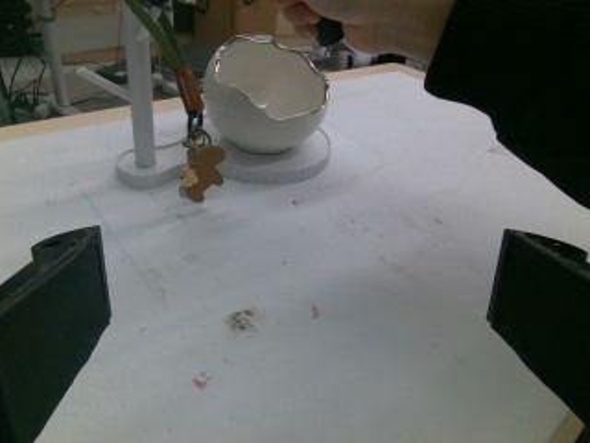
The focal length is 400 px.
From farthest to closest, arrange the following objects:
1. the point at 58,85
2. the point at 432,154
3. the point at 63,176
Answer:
the point at 58,85 > the point at 432,154 > the point at 63,176

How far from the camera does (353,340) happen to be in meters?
0.273

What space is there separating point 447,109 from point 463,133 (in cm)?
9.9

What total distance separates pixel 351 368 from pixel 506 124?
182 millimetres

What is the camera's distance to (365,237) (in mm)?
371

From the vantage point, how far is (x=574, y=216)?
470mm

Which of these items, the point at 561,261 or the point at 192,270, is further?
the point at 192,270

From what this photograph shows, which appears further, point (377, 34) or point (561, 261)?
point (377, 34)

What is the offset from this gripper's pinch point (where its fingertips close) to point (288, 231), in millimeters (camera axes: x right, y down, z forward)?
(-6, 3, 245)

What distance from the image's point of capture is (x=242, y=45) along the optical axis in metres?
0.417

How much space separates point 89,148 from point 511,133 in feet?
1.280

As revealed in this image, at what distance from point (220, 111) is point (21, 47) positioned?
98.22 inches

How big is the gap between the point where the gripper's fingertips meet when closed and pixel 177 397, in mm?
153

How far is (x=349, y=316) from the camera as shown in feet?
0.953

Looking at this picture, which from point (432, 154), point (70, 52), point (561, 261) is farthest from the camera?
point (70, 52)

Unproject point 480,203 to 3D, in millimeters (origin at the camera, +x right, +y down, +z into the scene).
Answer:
(201, -19, 458)

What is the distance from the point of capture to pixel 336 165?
47.5cm

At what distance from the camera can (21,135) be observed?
1.446ft

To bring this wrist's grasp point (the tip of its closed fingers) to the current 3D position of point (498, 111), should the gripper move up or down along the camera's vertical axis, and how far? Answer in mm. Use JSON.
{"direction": "up", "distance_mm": 75}

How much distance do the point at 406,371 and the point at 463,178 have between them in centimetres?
31.5

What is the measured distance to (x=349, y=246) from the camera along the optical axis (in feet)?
1.172

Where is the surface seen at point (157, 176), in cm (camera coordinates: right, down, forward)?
(-13.4, -4.4, 37.7)

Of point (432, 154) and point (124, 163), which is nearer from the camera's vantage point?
point (124, 163)

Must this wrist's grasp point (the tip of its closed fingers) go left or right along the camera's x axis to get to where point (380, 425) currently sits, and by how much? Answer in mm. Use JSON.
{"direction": "right", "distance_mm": 48}

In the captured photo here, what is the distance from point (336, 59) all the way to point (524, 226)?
232.8 centimetres

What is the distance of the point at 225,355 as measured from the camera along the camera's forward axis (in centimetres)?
24.5

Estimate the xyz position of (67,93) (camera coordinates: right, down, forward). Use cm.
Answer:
(-103.6, -58.4, 171.5)
